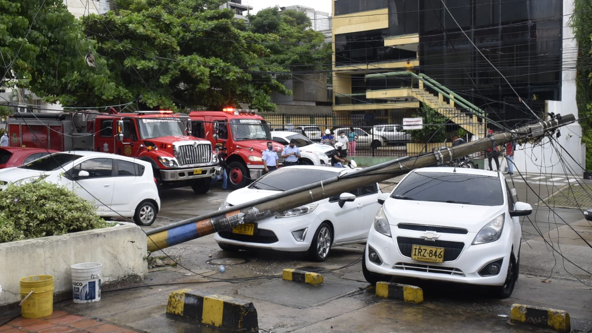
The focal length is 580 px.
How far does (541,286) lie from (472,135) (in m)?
19.0

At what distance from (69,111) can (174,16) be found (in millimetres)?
11238

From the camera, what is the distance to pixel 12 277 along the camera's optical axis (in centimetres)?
629

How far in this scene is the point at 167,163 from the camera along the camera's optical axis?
1698 centimetres

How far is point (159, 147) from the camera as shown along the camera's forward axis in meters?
17.4

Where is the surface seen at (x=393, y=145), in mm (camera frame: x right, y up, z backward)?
(4898, 1039, -29152)

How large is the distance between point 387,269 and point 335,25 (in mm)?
39824

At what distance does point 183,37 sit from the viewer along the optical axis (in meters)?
27.8

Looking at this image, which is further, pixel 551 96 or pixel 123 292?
pixel 551 96

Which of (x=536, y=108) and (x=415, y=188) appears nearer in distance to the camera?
(x=415, y=188)

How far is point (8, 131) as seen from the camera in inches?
804

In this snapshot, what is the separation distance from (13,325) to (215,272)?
3.11 metres

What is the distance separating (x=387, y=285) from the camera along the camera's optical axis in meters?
7.20

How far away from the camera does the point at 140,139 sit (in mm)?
17643

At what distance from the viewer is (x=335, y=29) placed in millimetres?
45132

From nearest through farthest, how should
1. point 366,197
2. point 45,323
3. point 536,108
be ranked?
point 45,323, point 366,197, point 536,108

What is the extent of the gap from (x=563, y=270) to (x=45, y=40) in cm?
1415

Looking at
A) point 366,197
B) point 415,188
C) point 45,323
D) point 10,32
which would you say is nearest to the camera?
point 45,323

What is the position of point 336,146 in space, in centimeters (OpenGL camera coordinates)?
(161, 81, -2330)

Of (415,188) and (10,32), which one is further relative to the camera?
(10,32)

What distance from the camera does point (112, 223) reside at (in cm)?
823

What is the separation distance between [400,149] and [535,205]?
11.6 metres

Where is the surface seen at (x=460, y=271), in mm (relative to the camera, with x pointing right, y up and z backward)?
(1972, -1256, -6922)
